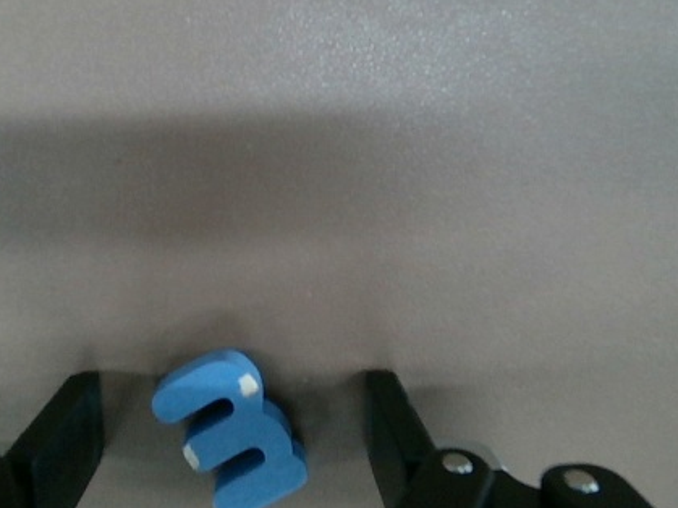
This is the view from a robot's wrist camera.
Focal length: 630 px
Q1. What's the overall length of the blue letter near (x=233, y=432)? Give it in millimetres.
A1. About 38 millimetres, I think.

